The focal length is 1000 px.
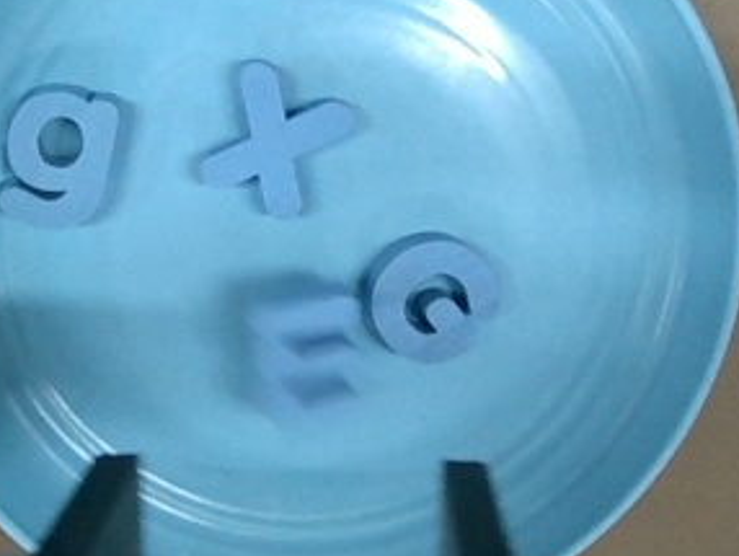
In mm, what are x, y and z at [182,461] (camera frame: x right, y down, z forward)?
(-47, 46, 258)

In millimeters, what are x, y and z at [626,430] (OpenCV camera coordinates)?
(65, 38, 260)

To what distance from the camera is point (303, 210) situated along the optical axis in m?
0.245

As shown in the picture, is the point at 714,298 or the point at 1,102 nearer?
the point at 1,102

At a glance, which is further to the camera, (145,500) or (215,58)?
(145,500)

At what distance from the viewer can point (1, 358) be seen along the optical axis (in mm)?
239

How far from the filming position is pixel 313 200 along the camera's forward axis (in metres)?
0.245

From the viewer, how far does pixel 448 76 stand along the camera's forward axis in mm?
240

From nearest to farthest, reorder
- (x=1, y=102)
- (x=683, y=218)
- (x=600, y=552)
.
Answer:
(x=1, y=102)
(x=683, y=218)
(x=600, y=552)

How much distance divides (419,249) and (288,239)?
0.032 m

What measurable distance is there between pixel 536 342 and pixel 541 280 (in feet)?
0.054

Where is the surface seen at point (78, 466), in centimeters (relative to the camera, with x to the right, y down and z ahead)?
(-7.1, 4.5, 24.9)

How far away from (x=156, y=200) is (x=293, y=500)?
8.5 centimetres

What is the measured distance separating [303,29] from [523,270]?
0.082m

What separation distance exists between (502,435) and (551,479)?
0.054ft

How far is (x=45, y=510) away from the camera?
0.242 m

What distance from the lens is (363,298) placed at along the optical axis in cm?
25.3

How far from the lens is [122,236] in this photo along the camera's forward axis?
0.240 m

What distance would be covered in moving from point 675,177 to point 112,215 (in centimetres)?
13.6

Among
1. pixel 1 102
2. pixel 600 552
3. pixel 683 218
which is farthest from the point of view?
pixel 600 552

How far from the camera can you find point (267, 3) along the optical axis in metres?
0.228

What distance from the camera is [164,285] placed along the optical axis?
246mm
